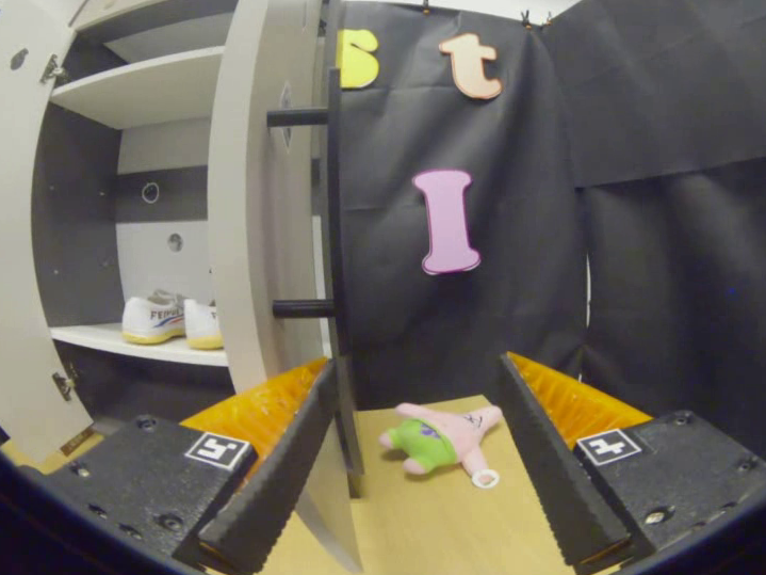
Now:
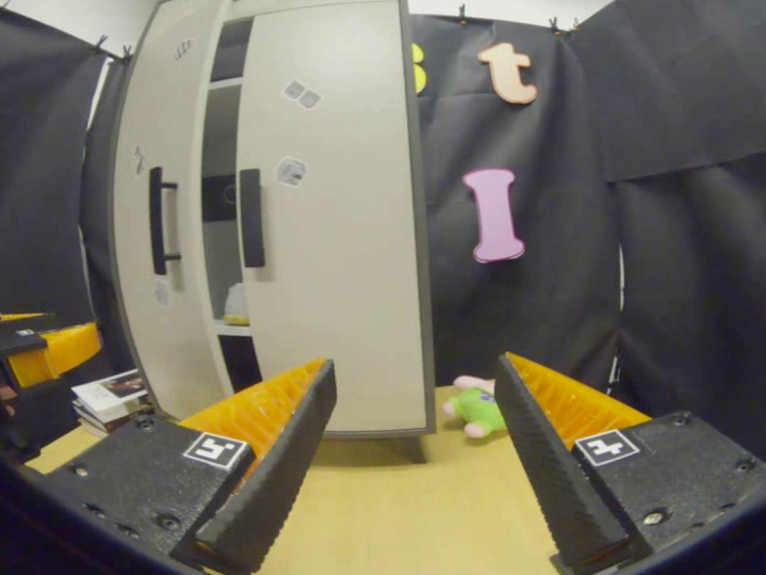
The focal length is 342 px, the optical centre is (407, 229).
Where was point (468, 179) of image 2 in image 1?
[418, 181]
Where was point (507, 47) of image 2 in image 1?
[472, 38]
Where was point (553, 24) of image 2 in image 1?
[525, 17]
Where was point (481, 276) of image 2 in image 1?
[429, 289]
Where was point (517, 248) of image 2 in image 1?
[472, 258]
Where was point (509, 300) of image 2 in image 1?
[462, 314]
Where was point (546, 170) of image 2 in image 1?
[507, 172]
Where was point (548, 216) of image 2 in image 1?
[508, 223]
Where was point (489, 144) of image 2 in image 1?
[445, 142]
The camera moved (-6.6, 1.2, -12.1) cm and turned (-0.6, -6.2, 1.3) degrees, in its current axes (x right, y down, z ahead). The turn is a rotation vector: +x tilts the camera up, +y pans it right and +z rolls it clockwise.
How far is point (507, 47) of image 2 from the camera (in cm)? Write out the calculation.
Match in image 1: (472, 38)
Lens distortion: too large to triangulate
Depth ≈ 110.4 cm
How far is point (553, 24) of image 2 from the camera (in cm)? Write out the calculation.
Match in image 1: (525, 17)
Lens distortion: too large to triangulate
Depth ≈ 111.7 cm
